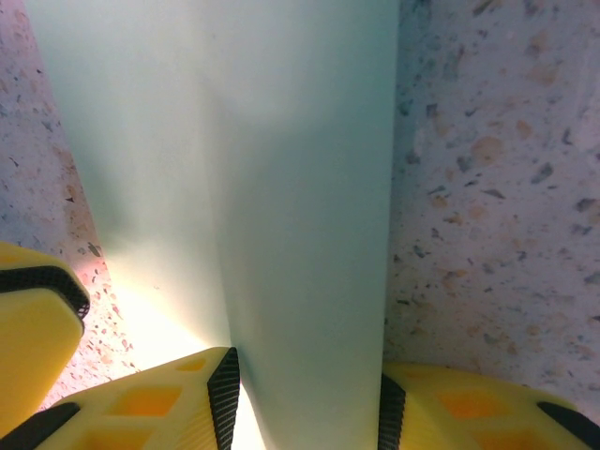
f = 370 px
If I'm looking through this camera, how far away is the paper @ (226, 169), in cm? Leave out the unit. 7.7
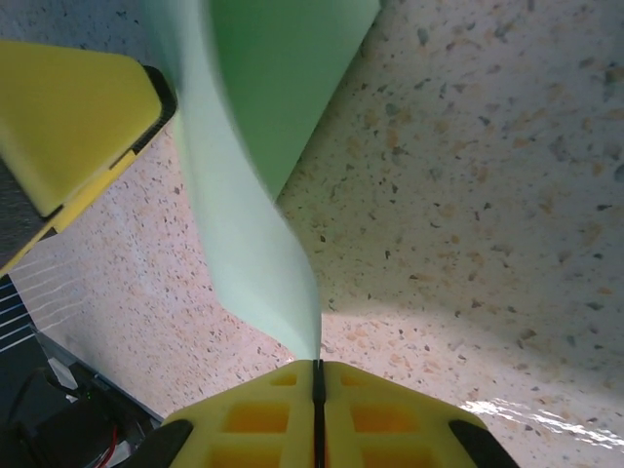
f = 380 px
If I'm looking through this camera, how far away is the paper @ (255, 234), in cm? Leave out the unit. 11.3
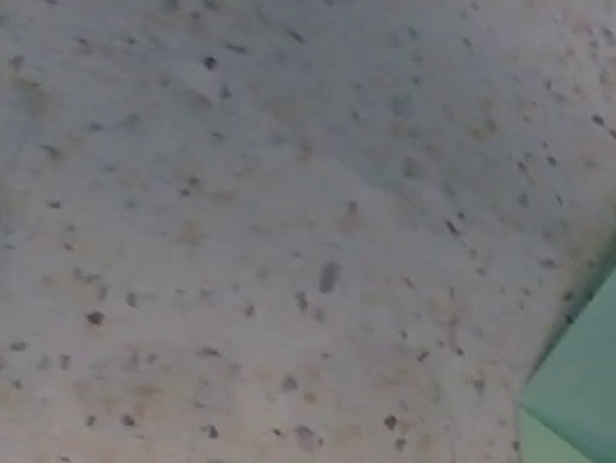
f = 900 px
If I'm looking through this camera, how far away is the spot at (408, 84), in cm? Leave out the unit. 16.6
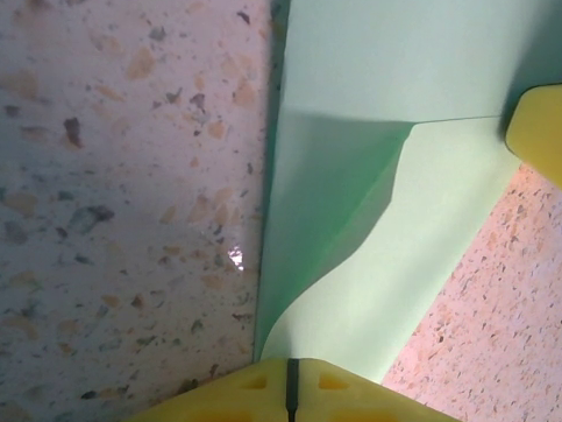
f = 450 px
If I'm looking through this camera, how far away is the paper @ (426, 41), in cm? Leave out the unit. 8.9
